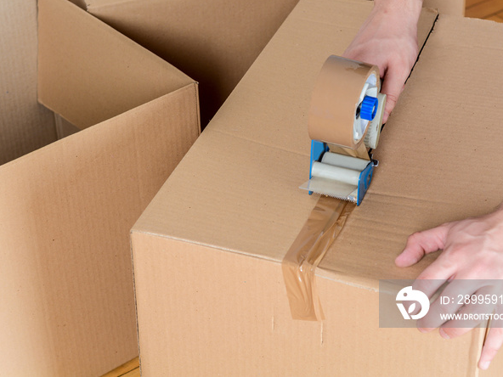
<question>What distance separates the tape dispenser from the camera in centimeters?</question>
<answer>roughly 125 cm</answer>
